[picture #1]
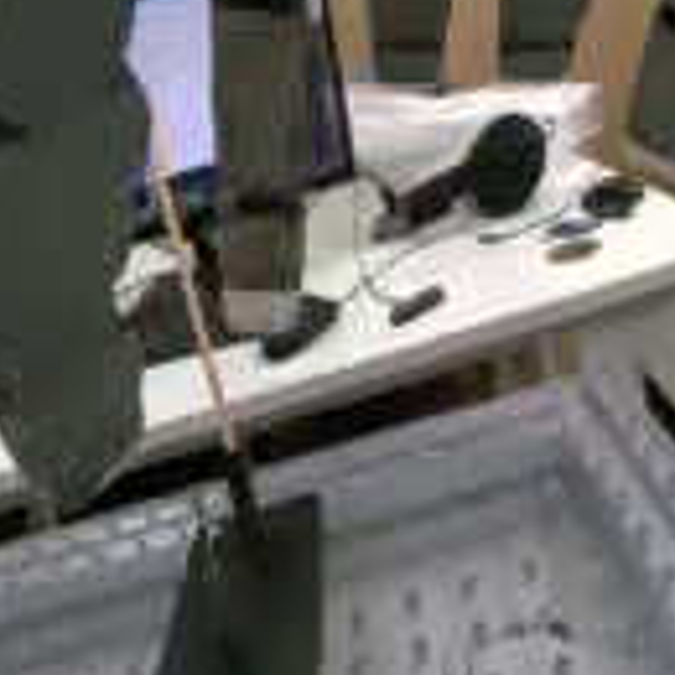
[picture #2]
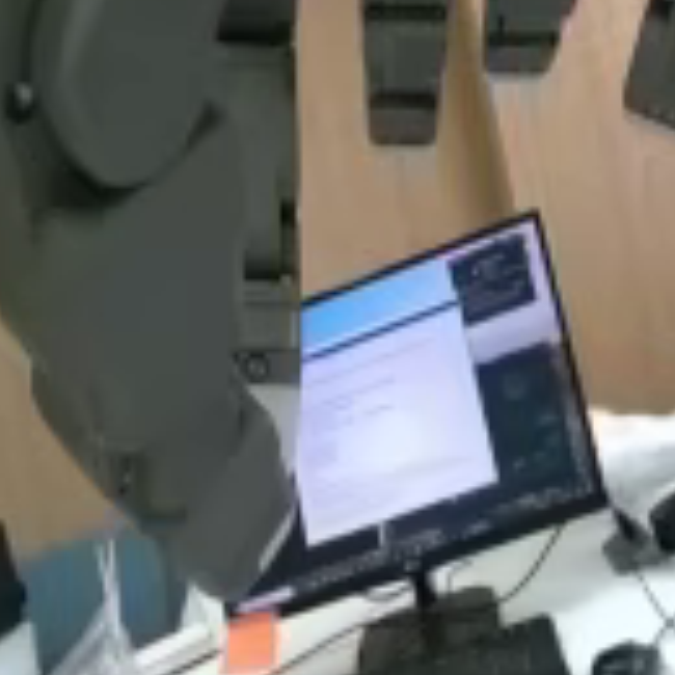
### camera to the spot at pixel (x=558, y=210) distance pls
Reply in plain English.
The depth is 2.491 m.

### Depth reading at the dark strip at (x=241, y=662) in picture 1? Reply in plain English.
Its depth is about 0.289 m.

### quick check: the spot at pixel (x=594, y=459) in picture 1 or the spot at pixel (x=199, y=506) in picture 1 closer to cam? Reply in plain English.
Should be the spot at pixel (x=594, y=459) in picture 1.

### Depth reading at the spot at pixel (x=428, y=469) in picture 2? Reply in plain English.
The spot at pixel (x=428, y=469) in picture 2 sits about 0.974 m away.

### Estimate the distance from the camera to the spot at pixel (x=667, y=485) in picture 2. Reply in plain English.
The camera is 1.014 m from the spot at pixel (x=667, y=485) in picture 2.

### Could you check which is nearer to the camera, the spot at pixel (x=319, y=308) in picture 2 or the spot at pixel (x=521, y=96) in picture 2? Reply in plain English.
The spot at pixel (x=319, y=308) in picture 2, by the look of it.

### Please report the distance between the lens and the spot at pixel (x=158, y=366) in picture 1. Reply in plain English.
I'd estimate 0.865 m.

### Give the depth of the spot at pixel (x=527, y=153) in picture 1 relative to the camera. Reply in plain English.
About 0.965 m from the camera.

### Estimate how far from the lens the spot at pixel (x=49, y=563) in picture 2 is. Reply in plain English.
It's roughly 2.434 m from the lens.

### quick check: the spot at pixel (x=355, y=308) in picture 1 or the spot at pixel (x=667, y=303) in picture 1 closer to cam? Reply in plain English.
Closer: the spot at pixel (x=667, y=303) in picture 1

